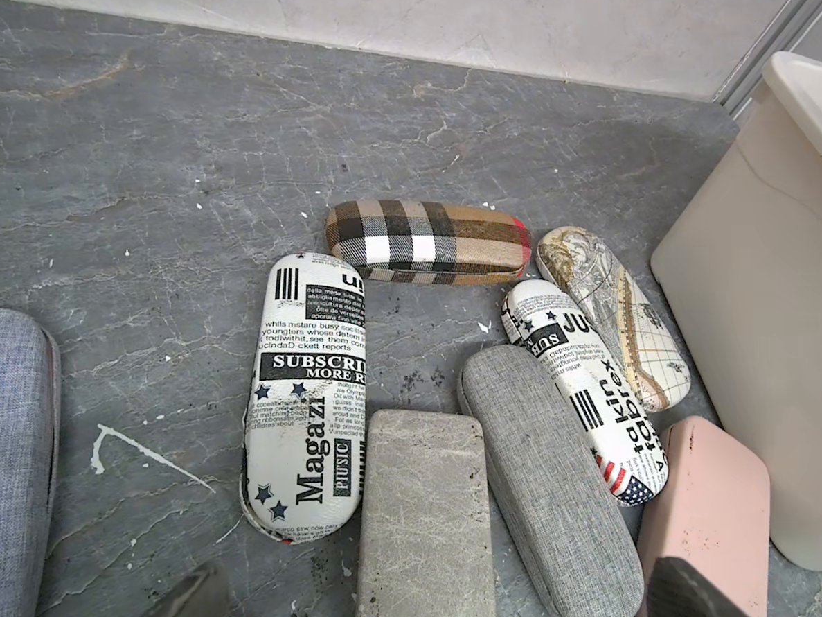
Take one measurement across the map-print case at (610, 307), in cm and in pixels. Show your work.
True span ~ 15.9 cm
Edges: (552, 229), (681, 401)
Span in the image = sqrt((681 - 552)**2 + (401 - 229)**2) = 215 px
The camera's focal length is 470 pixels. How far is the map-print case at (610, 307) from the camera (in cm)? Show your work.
Distance from the camera = focal length * true span / span in the image = 470 * 15.9 / 215 = 34.8 cm
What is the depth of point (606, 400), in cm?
30.8
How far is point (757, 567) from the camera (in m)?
0.277
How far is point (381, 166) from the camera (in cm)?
41.5
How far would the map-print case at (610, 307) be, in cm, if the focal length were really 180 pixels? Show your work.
Distance from the camera = focal length * true span / span in the image = 180 * 15.9 / 215 = 13.3 cm
